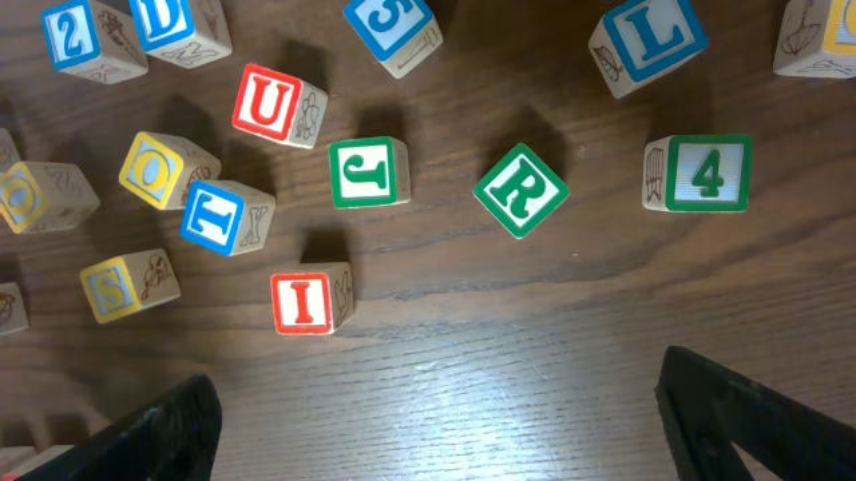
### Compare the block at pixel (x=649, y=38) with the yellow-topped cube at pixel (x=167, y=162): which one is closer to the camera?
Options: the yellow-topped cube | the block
the block

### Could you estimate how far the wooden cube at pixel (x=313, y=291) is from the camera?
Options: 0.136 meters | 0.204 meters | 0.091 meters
0.204 meters

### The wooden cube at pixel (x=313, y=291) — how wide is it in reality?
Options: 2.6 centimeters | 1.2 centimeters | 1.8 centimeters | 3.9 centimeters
3.9 centimeters

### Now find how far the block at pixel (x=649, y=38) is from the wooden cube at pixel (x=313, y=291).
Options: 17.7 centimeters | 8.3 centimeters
17.7 centimeters

